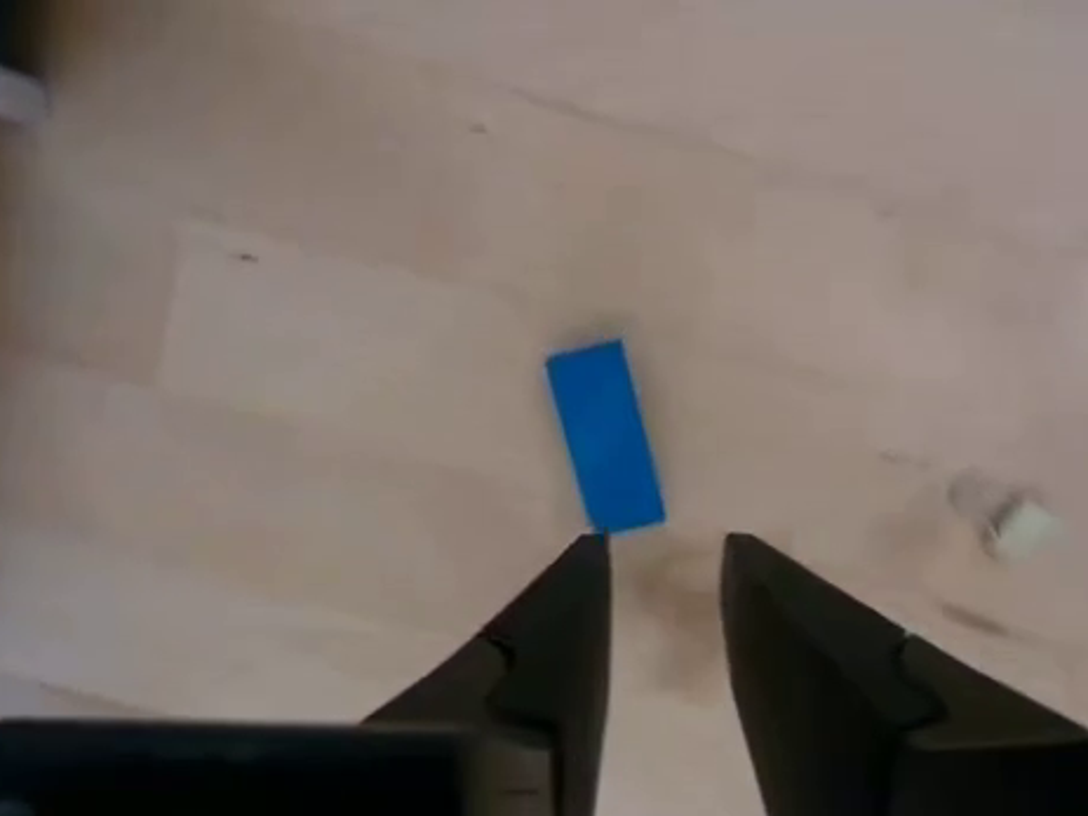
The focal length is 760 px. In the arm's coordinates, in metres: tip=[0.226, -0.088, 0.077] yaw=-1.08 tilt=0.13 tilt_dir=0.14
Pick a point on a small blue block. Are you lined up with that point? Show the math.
Small blue block: at (590, 377)
Going straight down, the gripper lands at: (601, 435)
Gap right in the image ≈ -0.001 m
Gap up in the image ≈ 0.014 m
Image right, in the arm's axes = (cos(yaw), sin(yaw)) = (cos(-1.08), sin(-1.08)) = (0.471, -0.882)
Image up, in the arm's axes = (-sin(yaw), cos(yaw)) = (0.882, 0.471)
Move = gap right × image right + gap up × image up = -0.001 × (0.471, -0.882) + 0.014 × (0.882, 0.471) = (0.012, 0.007) m
Target = tip + move = (0.226, -0.088) + (0.012, 0.007) = (0.238, -0.081) m
Distance to move = √(0.012² + 0.007²) = 0.014 m
Lined up (within 0.02 m)? 0.014 < 0.02, so yes
